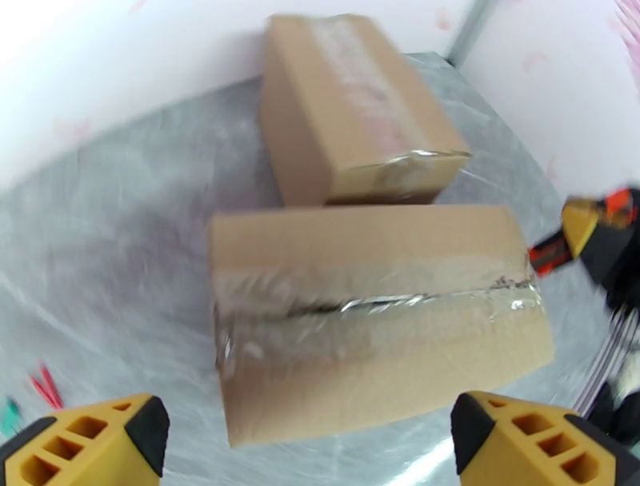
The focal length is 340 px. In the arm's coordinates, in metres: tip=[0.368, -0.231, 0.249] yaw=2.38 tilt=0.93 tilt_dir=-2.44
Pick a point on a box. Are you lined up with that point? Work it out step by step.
Box: at (361, 316)
Going straight down, the gripper lands at: (295, 408)
Offset right in the picture ≈ 0.035 m
Offset up in the picture ≈ 0.050 m
Picture right, in the arm's axes = (cos(yaw), sin(yaw)) = (cos(2.38), sin(2.38)) = (-0.724, 0.690)
Picture up, in the arm's axes = (-sin(yaw), cos(yaw)) = (-0.690, -0.724)
Move = offset right × picture right + offset up × picture up = 0.035 × (-0.724, 0.690) + 0.050 × (-0.690, -0.724) = (-0.060, -0.012) m
New position = tip + move = (0.368, -0.231) + (-0.060, -0.012) = (0.308, -0.243) m
Distance to move = √((-0.060)² + (-0.012)²) = 0.061 m
Lined up (within 0.02 m)? 0.061 ≥ 0.02, so no
